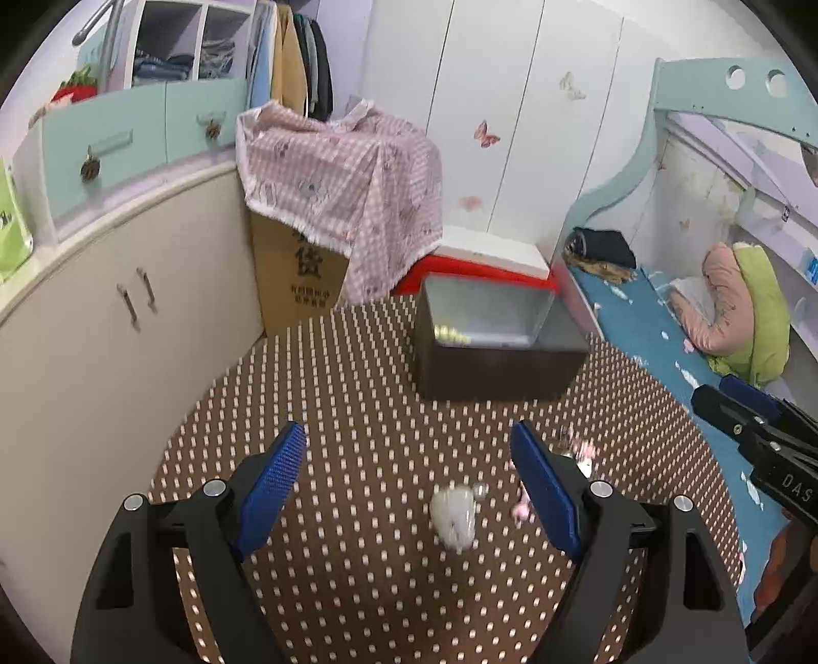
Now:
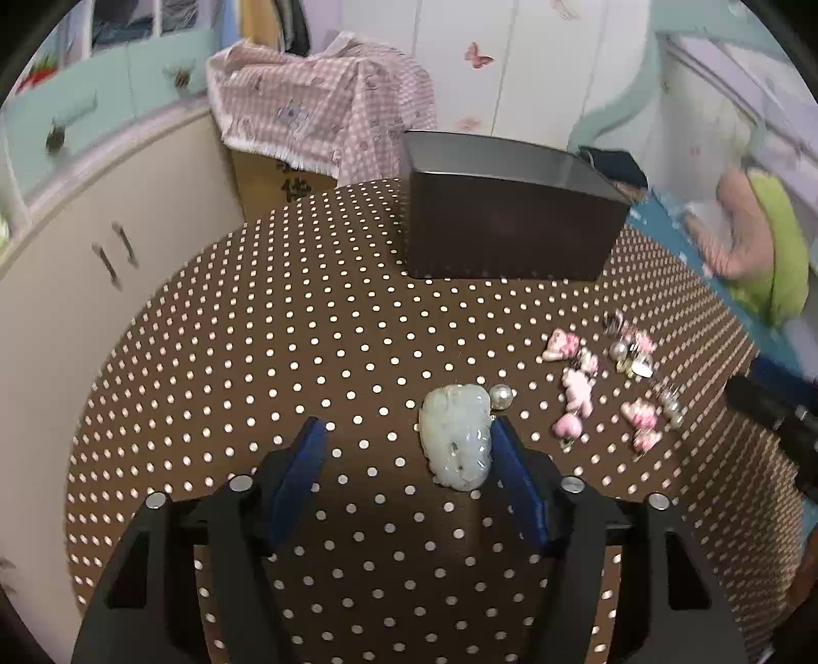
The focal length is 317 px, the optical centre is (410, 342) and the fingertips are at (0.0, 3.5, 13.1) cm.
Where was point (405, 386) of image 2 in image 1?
[417, 483]
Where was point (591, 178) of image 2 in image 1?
[562, 327]
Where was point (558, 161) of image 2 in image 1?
[539, 310]
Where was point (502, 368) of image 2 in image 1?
[481, 472]
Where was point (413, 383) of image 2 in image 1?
[422, 481]
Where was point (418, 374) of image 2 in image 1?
[425, 476]
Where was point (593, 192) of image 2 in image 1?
[559, 345]
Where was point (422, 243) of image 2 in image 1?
[431, 382]
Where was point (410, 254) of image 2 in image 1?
[422, 386]
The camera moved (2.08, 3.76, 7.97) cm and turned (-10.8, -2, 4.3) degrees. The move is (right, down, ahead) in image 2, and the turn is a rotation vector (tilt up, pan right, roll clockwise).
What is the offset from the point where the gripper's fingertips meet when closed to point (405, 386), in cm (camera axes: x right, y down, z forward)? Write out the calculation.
Match in image 1: (417, 483)
Lens distortion: small
Without the rotation = (417, 483) rotated by (10.8, 2, -4.3) degrees = (435, 415)
Shift in x = 435 - 405 = 30 px
Pixels from centre = 435 - 410 = 25 px
Depth = (focal length * move right - pixels from centre * move ahead) / shift = (317 * 2.08 - 25 * 7.97) / 30 = (659.36 - 199.25) / 30 = 460.11 / 30 = 15.3 cm
Right of the camera = (x - centre x) * depth / focal length = (405 - 410) * 15.3 / 317 = -0.2 cm
Down from the camera = (y - centre y) * depth / focal length = (386 - 342) * 15.3 / 317 = 2.1 cm
From the fingertips = (right, down, depth) - fingertips = (-0.2, 2.1, 15.3) - (0.0, 3.5, 13.1) = (-0.2, -1.4, 2.2) cm
Is that point where the fingertips would close? no
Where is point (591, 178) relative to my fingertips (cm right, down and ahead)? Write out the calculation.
Match in image 1: (562, 327)
Lens distortion: too large to triangulate
Estimated depth ≈ 17.1 cm
Right of the camera ≈ 12.5 cm
Down from the camera ≈ -11.4 cm
From the fingertips = (right, down, depth) - fingertips = (12.5, -11.4, 17.1) - (0.0, 3.5, 13.1) = (12.5, -14.9, 4.0) cm
Is that point where the fingertips would close? no
